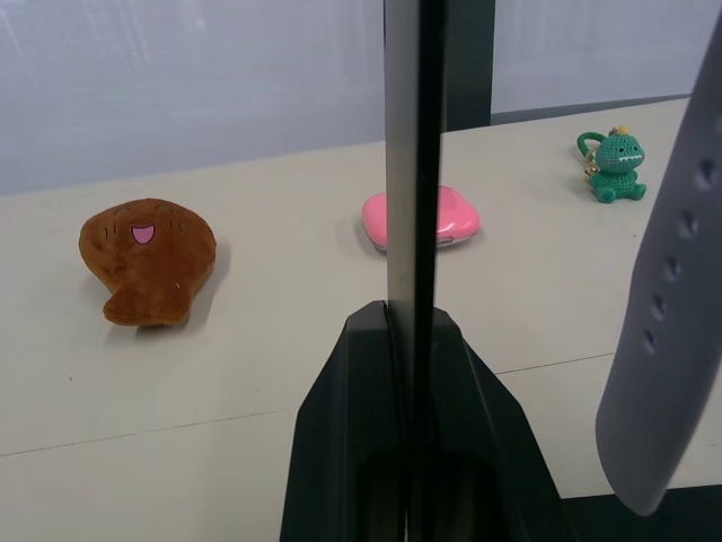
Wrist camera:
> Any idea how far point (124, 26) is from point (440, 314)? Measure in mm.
distance from point (124, 26) to point (440, 314) is roughly 675 millimeters
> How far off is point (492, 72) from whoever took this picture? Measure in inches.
From the viewpoint of this photo, point (492, 72) is 27.4 inches away.
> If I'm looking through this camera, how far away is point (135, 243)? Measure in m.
Point (135, 243) has a depth from the camera of 0.278 meters.
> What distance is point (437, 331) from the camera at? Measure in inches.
The range from the camera to point (437, 331) is 3.0 inches.
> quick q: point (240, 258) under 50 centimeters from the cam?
Yes
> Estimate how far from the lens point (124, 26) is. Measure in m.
From the lens, point (124, 26) is about 0.573 meters away.
